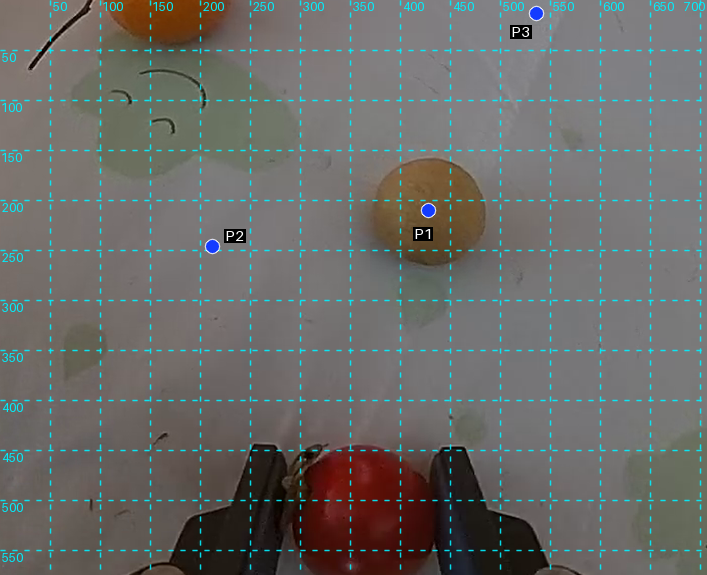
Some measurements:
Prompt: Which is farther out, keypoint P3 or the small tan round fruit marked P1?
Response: keypoint P3

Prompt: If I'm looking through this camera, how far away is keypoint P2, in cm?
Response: ~14.3 cm

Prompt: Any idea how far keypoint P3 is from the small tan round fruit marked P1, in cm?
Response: ~9.2 cm

